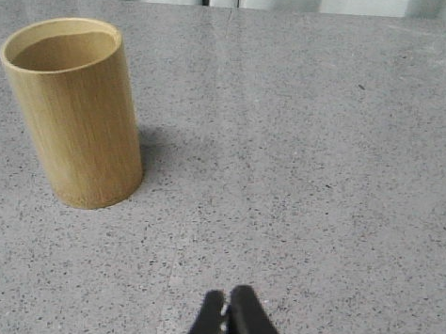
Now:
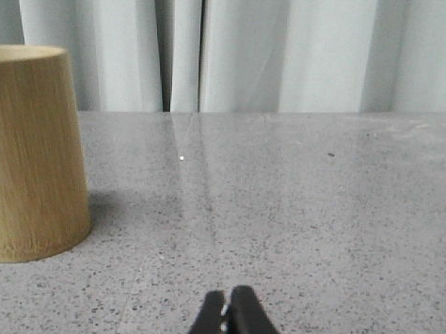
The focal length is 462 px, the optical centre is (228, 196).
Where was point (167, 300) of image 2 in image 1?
[204, 258]
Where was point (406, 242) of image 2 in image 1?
[403, 210]
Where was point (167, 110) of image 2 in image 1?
[206, 3]
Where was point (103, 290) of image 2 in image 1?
[157, 243]
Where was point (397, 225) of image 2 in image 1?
[401, 189]
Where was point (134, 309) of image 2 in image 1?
[180, 264]
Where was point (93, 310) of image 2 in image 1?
[150, 263]
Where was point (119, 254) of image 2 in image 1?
[167, 206]
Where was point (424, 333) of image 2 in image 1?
[392, 306]
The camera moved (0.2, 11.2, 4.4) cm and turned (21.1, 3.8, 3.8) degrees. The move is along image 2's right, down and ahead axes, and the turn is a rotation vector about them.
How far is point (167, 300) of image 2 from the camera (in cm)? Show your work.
Match in image 1: (204, 258)
Lens distortion: small
Without the rotation = (204, 258) rotated by (-21.1, -3.8, -3.8) degrees = (179, 453)
Disparity in y = 453 - 300 = 153 px
Pixels from centre = 453 - 196 = 257 px
Depth = (focal length * move down - pixels from centre * move ahead) / disparity = (462 * 11.2 - 257 * 4.4) / 153 = (5174.4 - 1130.8) / 153 = 4043.6 / 153 = 26.4 cm
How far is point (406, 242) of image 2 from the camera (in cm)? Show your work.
Match in image 1: (403, 210)
Lens distortion: small
Without the rotation = (403, 210) rotated by (-21.1, -3.8, -3.8) degrees = (387, 376)
Disparity in y = 376 - 242 = 134 px
Pixels from centre = 376 - 196 = 180 px
Depth = (focal length * move down - pixels from centre * move ahead) / disparity = (462 * 11.2 - 180 * 4.4) / 134 = (5174.4 - 792) / 134 = 4382.4 / 134 = 32.7 cm
